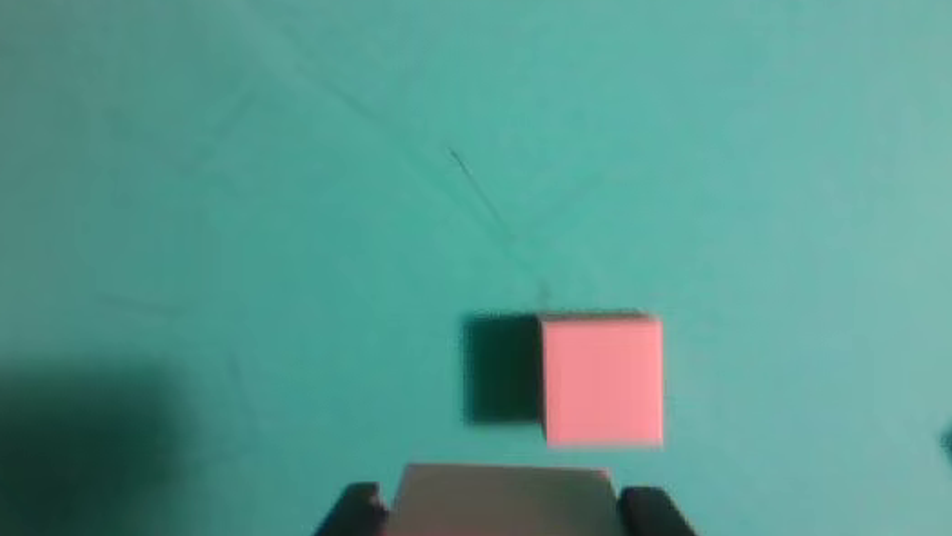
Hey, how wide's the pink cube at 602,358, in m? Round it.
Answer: 0.03 metres or so.
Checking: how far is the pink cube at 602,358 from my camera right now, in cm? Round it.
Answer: The depth is 23 centimetres.
